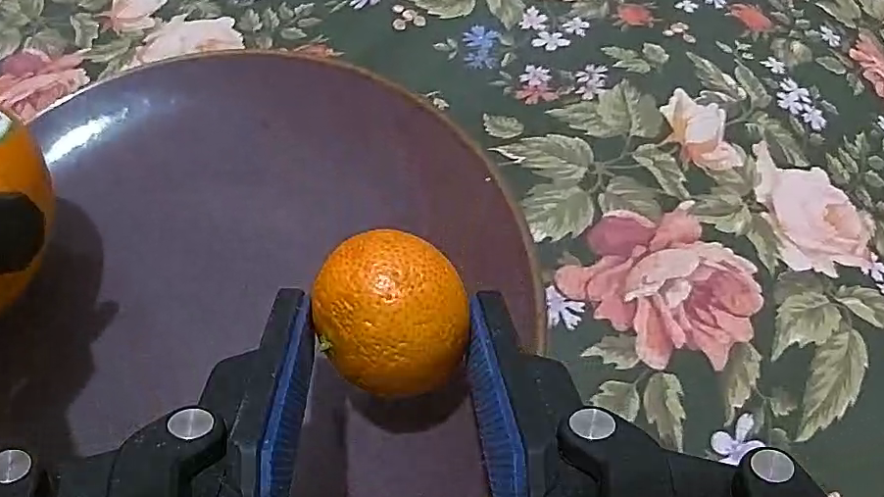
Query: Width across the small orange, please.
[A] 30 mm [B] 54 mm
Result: [A]
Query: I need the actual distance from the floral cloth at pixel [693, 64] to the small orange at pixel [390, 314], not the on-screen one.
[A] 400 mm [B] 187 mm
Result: [B]
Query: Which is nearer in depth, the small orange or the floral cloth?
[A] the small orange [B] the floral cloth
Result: [A]
